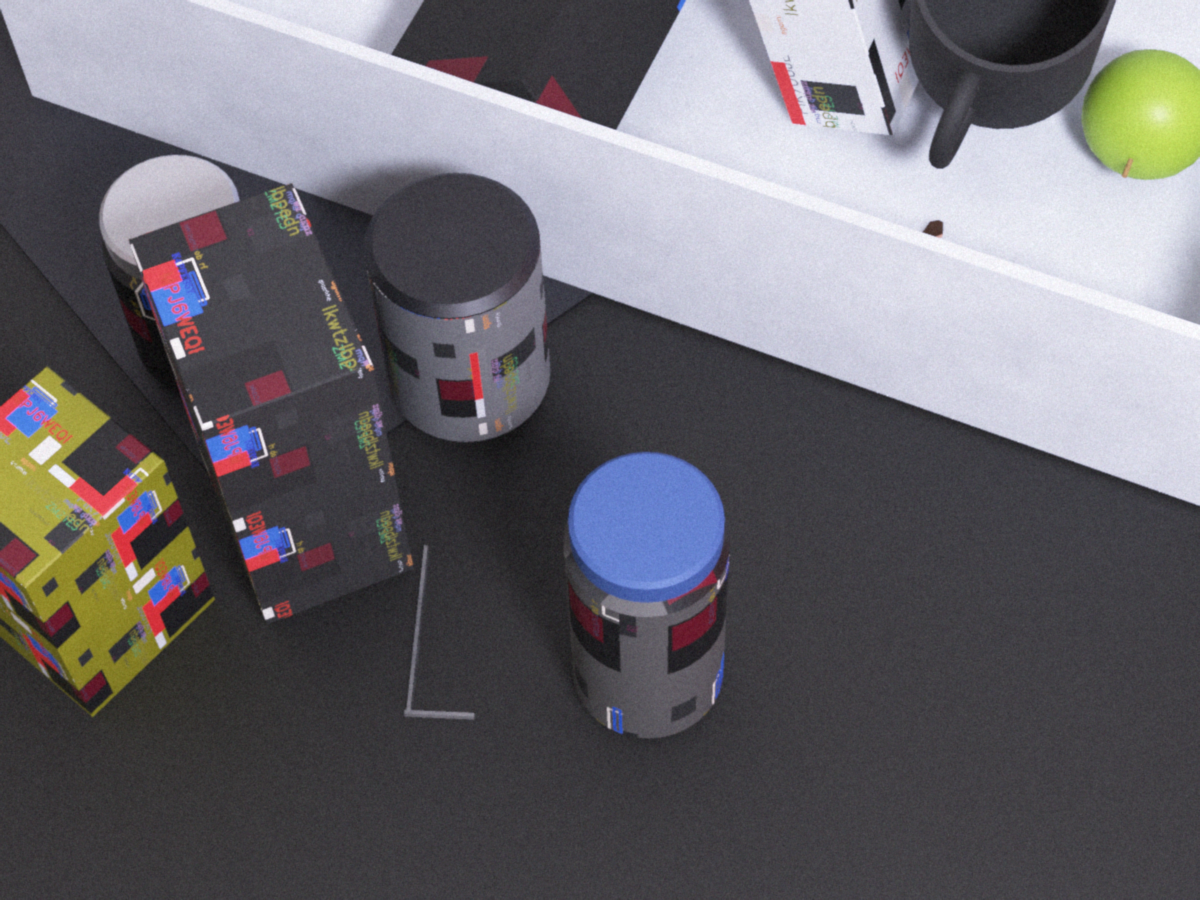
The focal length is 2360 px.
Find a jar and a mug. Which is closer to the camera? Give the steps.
Jar: pixel (647, 593), depth ≈ 87.4 cm
Mug: pixel (1004, 44), depth ≈ 110.4 cm
Compare the depths: 87.4 < 110.4
Answer: jar
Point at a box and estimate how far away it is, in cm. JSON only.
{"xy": [89, 544], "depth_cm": 91.5}
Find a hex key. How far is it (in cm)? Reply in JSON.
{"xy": [415, 652], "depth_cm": 101.1}
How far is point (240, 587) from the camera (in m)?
1.032
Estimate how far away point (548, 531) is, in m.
1.042
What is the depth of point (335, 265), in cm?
111.2
